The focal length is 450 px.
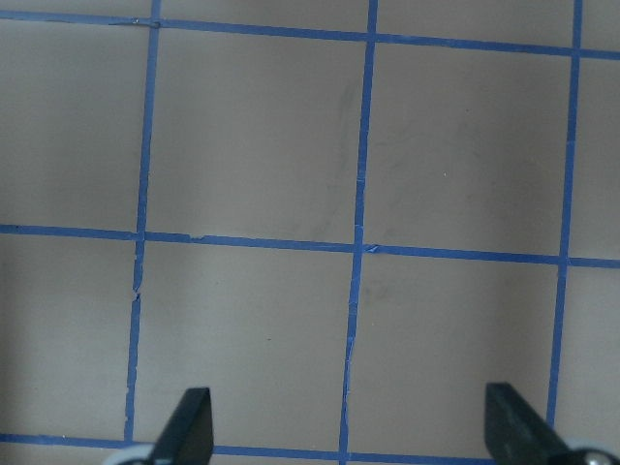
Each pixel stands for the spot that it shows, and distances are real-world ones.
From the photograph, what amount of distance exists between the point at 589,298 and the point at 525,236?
0.10m

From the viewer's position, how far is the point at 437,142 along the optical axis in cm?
50.9

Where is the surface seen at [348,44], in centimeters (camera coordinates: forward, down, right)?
(50.7, -21.5, 4.2)

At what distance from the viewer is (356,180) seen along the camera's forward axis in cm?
50.7

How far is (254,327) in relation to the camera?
1.656ft

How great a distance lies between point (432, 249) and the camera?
1.671 ft

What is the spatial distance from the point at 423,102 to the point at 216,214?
0.27 metres

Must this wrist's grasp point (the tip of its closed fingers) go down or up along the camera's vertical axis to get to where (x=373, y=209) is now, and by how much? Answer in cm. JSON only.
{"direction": "up", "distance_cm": 8.5}

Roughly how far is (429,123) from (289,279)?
0.24 metres

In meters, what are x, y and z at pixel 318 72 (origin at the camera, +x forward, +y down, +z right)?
(0.506, -0.183, 0.008)

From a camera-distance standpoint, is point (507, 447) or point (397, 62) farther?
point (397, 62)

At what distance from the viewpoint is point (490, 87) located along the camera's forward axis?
0.51 meters

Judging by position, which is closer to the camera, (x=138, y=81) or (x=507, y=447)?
(x=507, y=447)

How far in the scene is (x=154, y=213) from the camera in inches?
19.76

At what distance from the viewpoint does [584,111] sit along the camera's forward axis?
20.17 inches

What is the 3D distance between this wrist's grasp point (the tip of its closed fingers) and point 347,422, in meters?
0.38

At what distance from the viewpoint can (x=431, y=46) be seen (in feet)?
1.67

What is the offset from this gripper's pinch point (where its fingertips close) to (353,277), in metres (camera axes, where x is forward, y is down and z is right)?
(0.347, -0.009, 0.035)

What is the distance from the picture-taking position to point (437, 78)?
1.670ft

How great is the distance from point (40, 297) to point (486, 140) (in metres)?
0.53

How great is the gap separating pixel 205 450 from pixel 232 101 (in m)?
0.43

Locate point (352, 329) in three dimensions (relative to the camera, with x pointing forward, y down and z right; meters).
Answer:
(0.507, 0.108, 0.046)

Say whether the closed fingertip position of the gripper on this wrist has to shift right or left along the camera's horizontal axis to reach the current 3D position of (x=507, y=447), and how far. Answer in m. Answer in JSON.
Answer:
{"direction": "right", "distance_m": 0.044}

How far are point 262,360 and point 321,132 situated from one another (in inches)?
10.45
